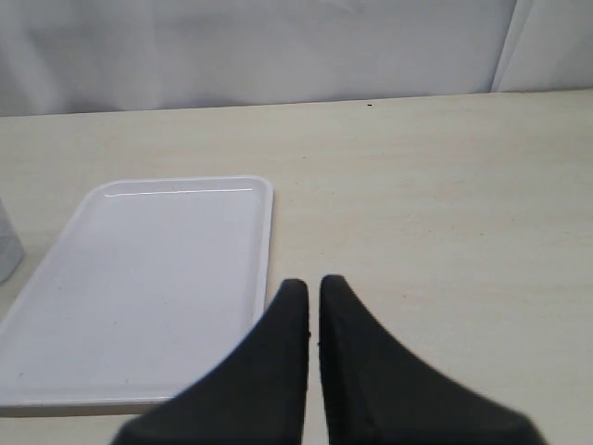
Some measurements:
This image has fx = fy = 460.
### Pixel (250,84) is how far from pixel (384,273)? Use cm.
40.7 cm

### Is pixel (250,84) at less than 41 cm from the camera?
nope

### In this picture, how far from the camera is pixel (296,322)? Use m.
0.090 m

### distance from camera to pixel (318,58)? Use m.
0.658 m

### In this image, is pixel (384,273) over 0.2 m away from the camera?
yep

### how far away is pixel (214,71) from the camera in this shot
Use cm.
67.2 cm

